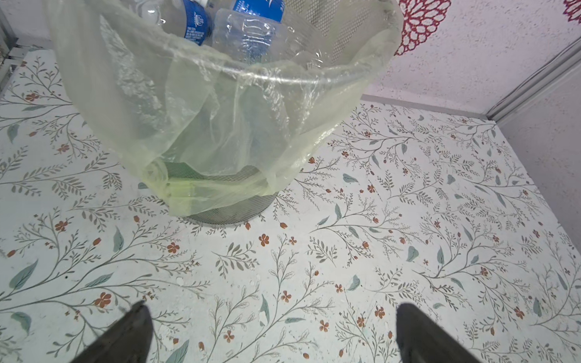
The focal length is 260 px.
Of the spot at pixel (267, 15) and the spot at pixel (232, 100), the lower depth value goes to the spot at pixel (232, 100).
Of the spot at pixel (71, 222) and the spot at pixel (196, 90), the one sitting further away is the spot at pixel (71, 222).
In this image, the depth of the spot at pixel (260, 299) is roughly 0.348 meters.
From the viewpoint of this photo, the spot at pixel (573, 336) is 0.466 meters away.
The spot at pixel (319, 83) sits 0.148 meters from the camera.
